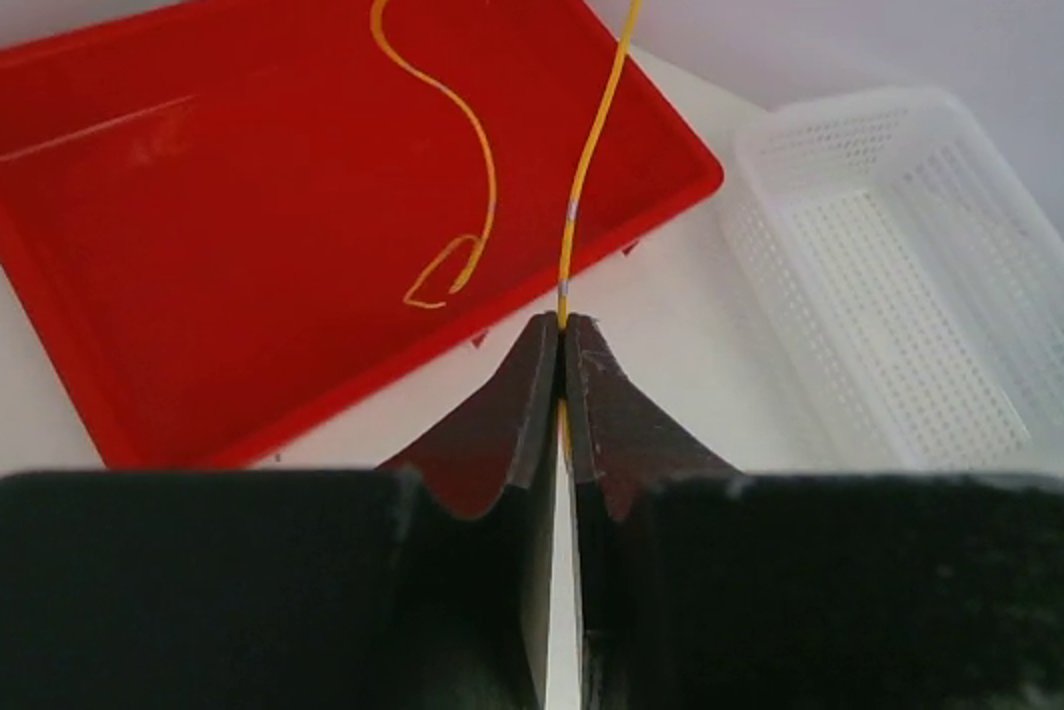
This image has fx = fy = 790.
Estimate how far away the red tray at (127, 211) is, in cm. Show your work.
Physical size ≈ 42.1 cm
Edge pixels: (15, 285), (587, 133)
Size in the image = √((587 - 15)² + (285 - 133)²) = 592 px
Depth = focal length · physical size / size in the image = 790 · 42.1 / 592 = 56.2 cm
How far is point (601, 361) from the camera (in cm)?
11.4
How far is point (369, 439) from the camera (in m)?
0.504
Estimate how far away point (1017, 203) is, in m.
0.642
